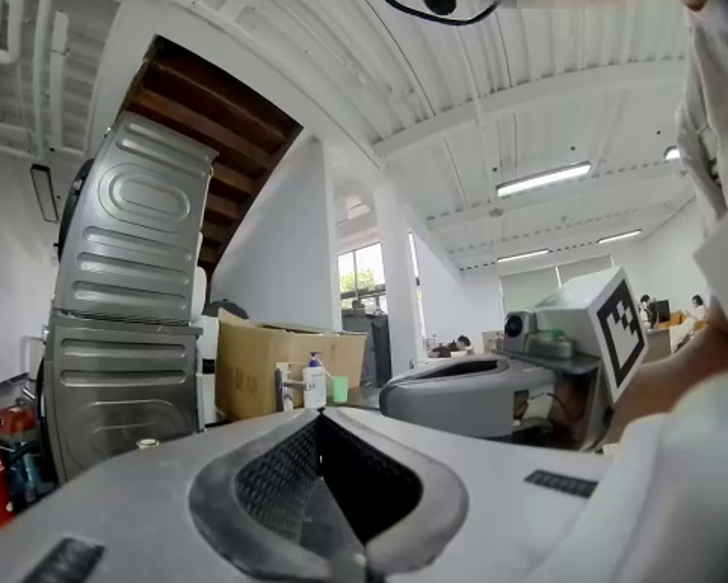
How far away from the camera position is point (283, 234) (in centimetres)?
170.4

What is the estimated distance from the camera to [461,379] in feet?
0.422

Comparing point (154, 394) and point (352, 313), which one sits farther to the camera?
point (352, 313)

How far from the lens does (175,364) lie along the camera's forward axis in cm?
60.3

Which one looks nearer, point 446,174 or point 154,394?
point 154,394

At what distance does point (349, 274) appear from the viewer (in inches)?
190.23

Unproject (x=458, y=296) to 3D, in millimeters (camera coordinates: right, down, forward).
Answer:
(2543, 141, 6087)

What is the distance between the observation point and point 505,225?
4150 millimetres

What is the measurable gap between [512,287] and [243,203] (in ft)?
21.423

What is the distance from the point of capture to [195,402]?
0.637m

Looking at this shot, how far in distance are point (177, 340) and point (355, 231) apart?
415.1 cm

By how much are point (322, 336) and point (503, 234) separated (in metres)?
5.068

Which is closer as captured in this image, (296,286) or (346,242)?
(296,286)

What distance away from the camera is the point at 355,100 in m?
1.582

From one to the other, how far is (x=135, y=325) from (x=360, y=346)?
960mm

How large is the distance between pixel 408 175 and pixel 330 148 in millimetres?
1271

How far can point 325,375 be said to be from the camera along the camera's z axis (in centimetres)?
83.9

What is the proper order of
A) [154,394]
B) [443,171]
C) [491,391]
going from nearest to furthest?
[491,391], [154,394], [443,171]

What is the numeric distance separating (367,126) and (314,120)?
61.7cm

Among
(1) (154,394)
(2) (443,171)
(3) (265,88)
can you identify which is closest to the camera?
(1) (154,394)

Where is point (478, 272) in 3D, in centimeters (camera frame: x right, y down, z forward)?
(315.1, -51.1, 614.6)

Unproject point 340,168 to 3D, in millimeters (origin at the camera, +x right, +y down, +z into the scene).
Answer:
(-240, -1478, 2523)

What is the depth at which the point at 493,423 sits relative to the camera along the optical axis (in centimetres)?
11.2
